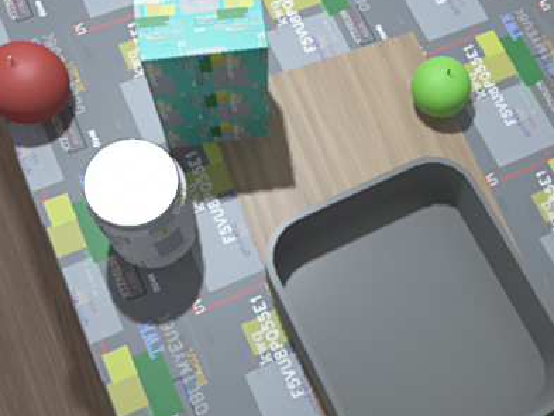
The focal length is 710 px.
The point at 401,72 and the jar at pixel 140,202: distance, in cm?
33.1 cm

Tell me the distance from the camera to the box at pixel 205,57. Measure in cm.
57.4 cm

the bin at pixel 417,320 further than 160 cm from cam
no

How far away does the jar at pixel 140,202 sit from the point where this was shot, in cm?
57.8 cm

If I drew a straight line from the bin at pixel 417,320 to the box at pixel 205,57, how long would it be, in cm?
31.0 cm

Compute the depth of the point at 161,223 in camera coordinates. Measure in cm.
59.0 cm

